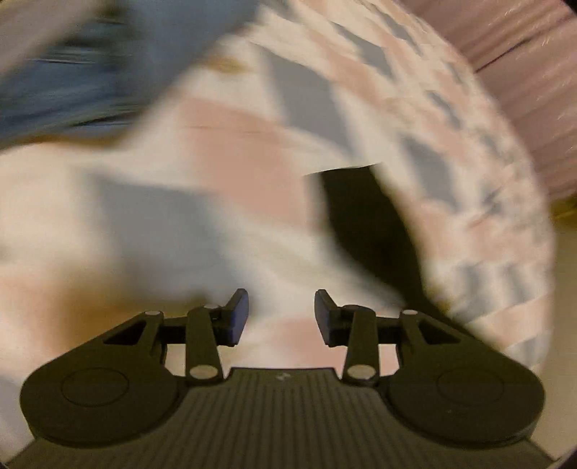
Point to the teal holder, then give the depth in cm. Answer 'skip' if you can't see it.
skip

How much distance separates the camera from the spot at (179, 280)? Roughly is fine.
~23 centimetres

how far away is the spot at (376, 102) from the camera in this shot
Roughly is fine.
~41 centimetres

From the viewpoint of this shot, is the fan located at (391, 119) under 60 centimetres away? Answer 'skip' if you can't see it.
skip

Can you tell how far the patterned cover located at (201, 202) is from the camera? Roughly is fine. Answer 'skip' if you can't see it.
~26 centimetres

